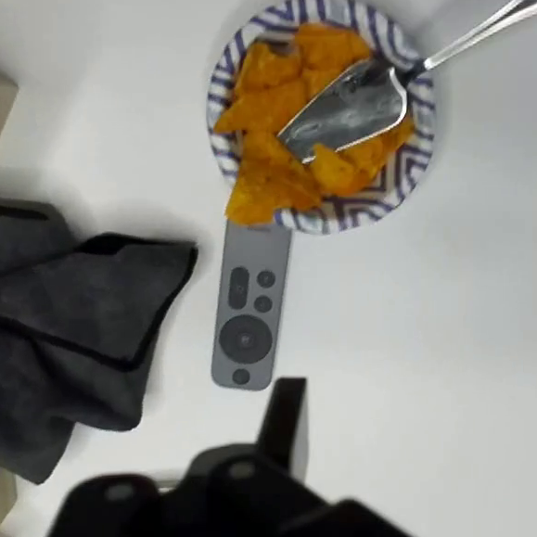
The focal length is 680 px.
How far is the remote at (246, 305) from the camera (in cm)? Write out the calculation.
True size ≈ 4.8 cm
Edge pixels: (218, 302), (282, 310)
Size in the image = √((282 − 218)² + (310 − 302)²) = 64 px
Distance from the camera = focal length × true size / size in the image = 680 × 4.8 / 64 = 51.0 cm
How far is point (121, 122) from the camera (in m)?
0.469
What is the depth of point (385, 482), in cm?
57.9
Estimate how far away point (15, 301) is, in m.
0.443
